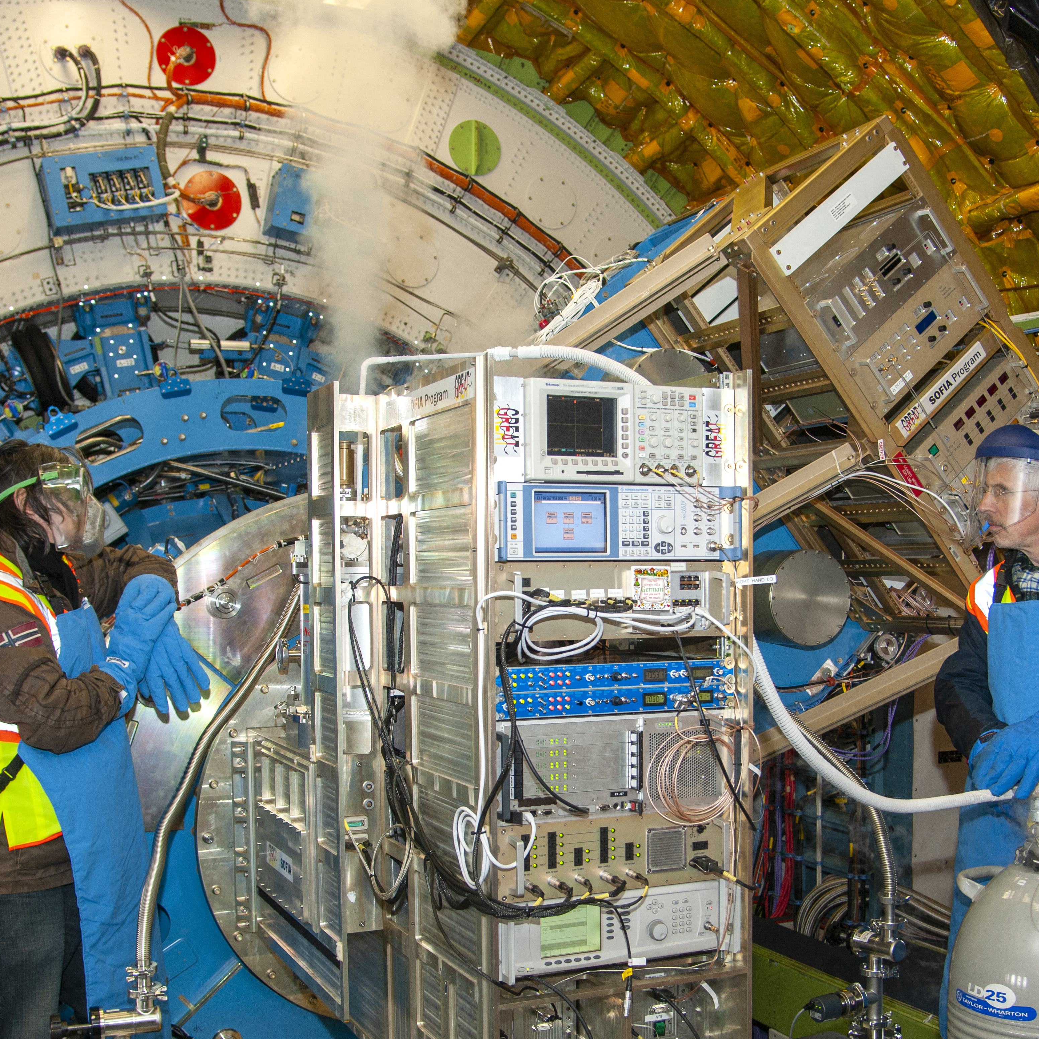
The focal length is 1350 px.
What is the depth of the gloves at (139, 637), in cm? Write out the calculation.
Endpoints: (162, 577), (116, 680)
Real size ≈ 22.8 cm
Size in pixels = sqrt((162 - 116)^2 + (680 - 577)^2) = 113 px
Distance from the camera = focal length * real size / size in pixels = 1350 * 22.8 / 113 = 272.4 cm
